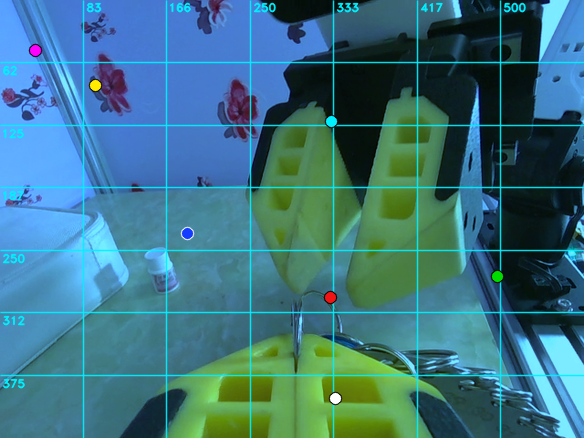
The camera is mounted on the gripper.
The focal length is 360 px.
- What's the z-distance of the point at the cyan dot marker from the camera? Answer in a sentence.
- As far as I can tell, the point at the cyan dot marker is 13.4 centimeters from the camera.
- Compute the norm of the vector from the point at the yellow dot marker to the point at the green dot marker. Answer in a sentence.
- The point at the green dot marker lies at a distance from the point at the yellow dot marker of about 79.2 centimeters.
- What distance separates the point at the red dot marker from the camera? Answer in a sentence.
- The point at the red dot marker has a depth from the camera of 38.2 centimeters.
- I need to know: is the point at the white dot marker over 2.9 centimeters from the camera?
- yes
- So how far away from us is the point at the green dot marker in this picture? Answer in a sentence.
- The z-distance from the camera to the point at the green dot marker is 36.7 centimeters.
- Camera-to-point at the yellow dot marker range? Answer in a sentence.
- Seen from the camera, the point at the yellow dot marker lies at a depth of 73.3 centimeters.
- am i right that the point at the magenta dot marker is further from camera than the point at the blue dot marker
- yes
